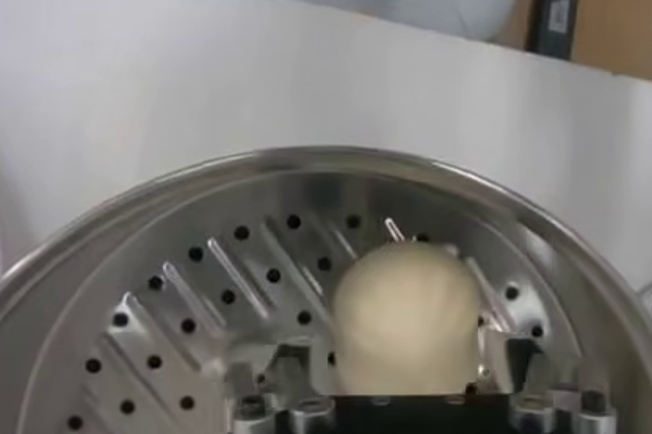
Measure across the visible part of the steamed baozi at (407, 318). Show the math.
Physical span ≈ 6.1 cm
Edge pixels: (334, 318), (478, 318)
Span in pixels = 478 - 334 = 144 px
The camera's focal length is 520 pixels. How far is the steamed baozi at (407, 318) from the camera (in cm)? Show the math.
Depth = focal length * physical span / span in pixels = 520 * 6.1 / 144 = 22.0 cm
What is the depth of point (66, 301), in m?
0.223
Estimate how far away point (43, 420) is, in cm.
23.4
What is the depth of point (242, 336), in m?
0.244
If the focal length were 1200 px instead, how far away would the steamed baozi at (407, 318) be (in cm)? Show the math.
Depth = focal length * physical span / span in pixels = 1200 * 6.1 / 144 = 50.8 cm
